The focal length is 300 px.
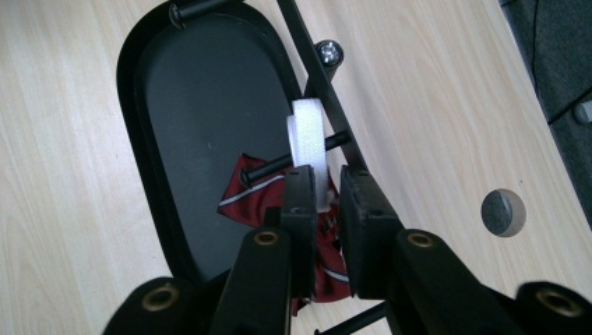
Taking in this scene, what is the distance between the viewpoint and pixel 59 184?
280mm

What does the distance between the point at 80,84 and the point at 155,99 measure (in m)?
0.074

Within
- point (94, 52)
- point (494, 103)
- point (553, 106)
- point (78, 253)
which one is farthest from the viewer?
point (553, 106)

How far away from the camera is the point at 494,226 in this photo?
0.315 meters

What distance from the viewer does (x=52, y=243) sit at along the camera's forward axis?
27.4cm

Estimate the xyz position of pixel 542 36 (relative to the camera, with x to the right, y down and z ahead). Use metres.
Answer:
(0.956, -0.505, 1.167)

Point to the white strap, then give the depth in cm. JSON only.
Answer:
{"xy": [309, 143], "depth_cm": 10.2}

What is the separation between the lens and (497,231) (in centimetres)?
31.3

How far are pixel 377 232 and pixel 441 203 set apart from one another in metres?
0.266

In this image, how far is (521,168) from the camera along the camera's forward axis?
315 mm

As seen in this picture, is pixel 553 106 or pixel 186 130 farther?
pixel 553 106

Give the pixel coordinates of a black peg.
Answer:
(272,166)

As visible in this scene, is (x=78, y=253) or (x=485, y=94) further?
(x=485, y=94)

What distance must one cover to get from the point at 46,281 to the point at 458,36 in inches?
18.50

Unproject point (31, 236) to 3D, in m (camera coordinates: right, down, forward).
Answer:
(-0.240, 0.063, 0.273)

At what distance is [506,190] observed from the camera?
0.313 metres

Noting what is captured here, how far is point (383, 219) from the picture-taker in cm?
7.1

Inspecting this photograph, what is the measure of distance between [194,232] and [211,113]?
0.114 metres

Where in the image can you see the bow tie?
(245, 194)

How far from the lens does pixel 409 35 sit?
32.1cm
